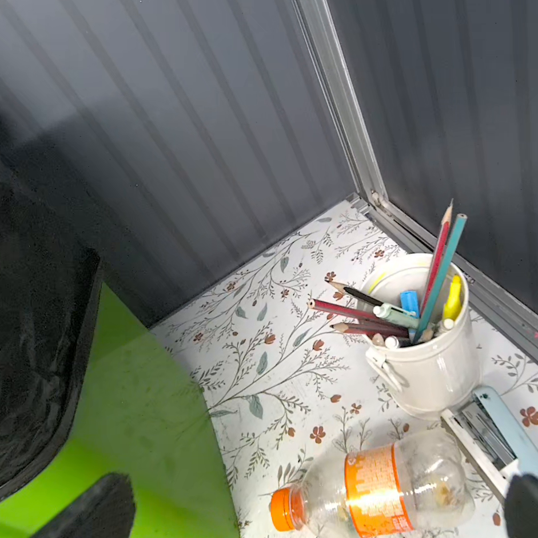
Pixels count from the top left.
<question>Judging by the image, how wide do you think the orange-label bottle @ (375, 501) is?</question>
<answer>1.6 inches</answer>
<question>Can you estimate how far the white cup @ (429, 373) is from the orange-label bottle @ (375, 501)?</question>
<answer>3.9 inches</answer>
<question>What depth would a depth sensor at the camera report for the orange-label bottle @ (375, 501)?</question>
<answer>11.1 inches</answer>
